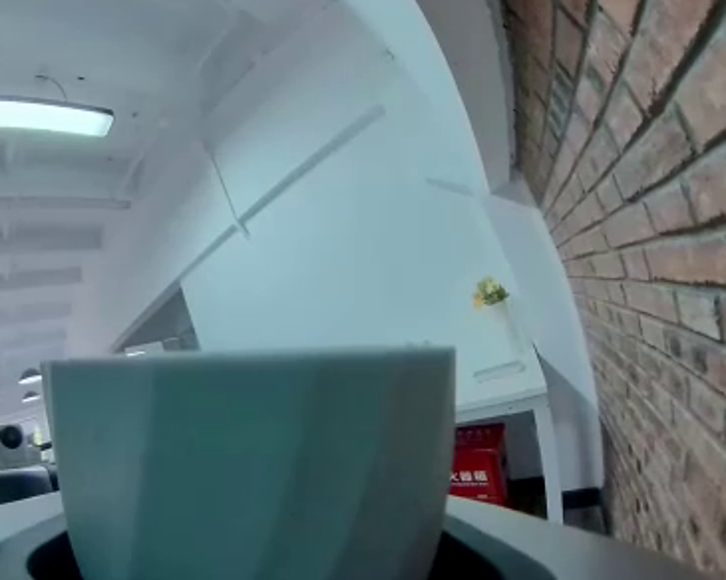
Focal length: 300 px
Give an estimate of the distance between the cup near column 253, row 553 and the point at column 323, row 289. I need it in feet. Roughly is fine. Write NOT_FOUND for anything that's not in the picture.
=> 6 feet
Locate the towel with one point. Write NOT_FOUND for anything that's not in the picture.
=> NOT_FOUND
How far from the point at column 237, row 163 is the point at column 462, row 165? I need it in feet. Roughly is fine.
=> 5 feet
